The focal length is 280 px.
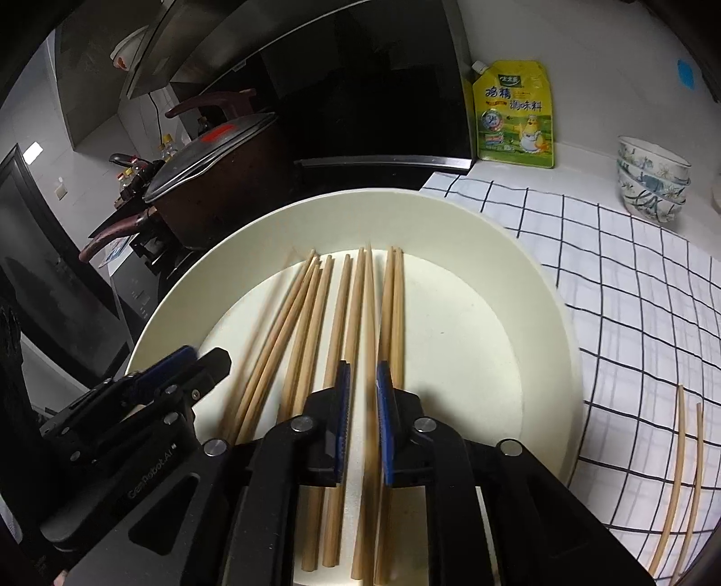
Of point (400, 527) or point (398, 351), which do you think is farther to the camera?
point (398, 351)

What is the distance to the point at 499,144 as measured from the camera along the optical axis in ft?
1.103

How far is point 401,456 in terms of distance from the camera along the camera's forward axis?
0.070 m

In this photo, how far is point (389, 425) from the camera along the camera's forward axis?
81 mm

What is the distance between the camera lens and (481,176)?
33.9 cm

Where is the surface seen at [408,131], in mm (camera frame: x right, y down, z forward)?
(75, -284, 378)

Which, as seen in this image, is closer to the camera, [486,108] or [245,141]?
[245,141]

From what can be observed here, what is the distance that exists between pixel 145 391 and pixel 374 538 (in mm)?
151

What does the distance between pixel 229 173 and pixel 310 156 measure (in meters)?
0.364

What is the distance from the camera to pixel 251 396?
18.0 cm

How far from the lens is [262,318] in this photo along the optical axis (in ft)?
0.760

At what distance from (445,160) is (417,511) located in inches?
17.43

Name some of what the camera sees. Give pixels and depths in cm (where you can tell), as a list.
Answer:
- yellow seasoning pouch [514, 113]: 29.5 cm
- round cream plate [541, 307]: 11.7 cm
- white checked cloth [631, 293]

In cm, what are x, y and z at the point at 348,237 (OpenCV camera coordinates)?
(-1.3, -6.3, 24.3)

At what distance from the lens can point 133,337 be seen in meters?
0.342

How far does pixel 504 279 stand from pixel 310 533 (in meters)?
0.186

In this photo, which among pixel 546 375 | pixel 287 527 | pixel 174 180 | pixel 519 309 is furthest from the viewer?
pixel 174 180

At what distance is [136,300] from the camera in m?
0.421
